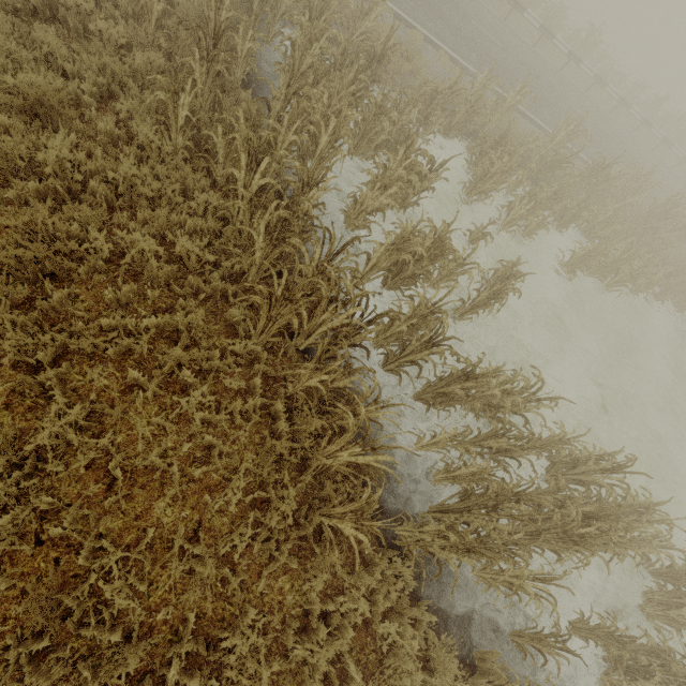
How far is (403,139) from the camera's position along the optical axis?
26.3 feet

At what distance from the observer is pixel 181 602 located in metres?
3.76

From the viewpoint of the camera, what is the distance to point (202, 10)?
680 centimetres

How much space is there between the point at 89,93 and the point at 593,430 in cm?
1301

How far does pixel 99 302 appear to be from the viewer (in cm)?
450

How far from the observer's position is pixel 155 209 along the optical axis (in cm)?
480

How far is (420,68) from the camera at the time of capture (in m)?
10.4

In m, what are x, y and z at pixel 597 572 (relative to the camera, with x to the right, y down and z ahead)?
(5.26, 4.76, 7.09)

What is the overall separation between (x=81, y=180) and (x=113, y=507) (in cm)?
453

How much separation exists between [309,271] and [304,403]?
5.88 ft

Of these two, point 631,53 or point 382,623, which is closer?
point 382,623

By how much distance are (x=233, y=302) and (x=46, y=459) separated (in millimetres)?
2806

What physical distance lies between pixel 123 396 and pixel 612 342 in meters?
13.8

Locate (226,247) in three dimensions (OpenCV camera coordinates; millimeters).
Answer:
(-1796, -1481, 5297)

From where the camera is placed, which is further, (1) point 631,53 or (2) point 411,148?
(1) point 631,53

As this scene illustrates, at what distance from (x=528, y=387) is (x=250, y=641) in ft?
18.0

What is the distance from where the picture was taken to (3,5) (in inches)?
206

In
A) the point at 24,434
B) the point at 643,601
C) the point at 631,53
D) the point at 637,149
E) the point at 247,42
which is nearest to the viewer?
the point at 24,434

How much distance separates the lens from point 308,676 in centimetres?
388

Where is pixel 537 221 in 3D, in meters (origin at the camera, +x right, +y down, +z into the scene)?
(5.59, -3.49, 9.85)

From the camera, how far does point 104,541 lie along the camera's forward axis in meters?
3.49

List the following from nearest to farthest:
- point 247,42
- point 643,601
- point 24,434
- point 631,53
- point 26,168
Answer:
point 24,434 < point 26,168 < point 247,42 < point 643,601 < point 631,53

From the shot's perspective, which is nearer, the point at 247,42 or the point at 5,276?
the point at 5,276
